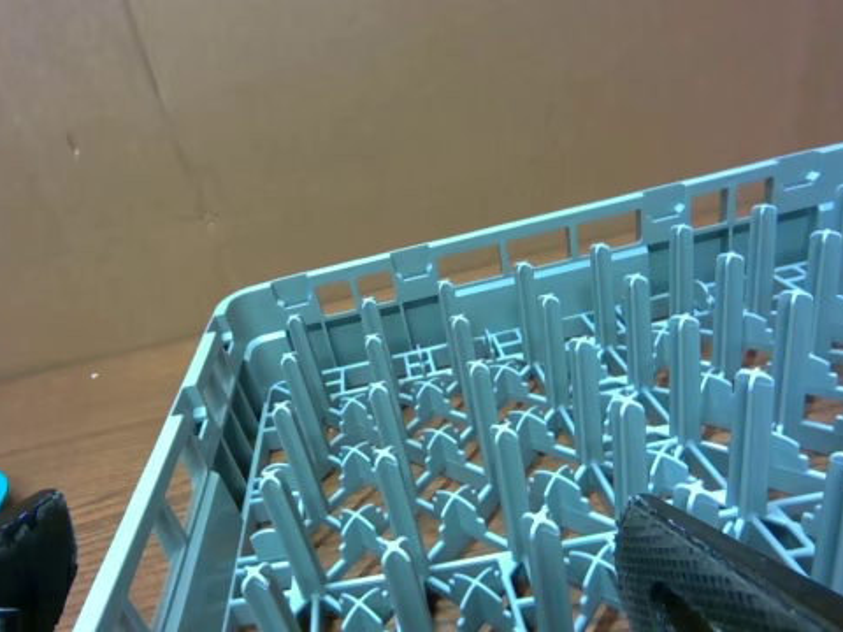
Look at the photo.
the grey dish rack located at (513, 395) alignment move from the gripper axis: right 4.6 inches; down 5.7 inches
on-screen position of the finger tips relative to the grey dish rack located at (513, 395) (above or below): below
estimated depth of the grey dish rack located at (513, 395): 15.6 inches
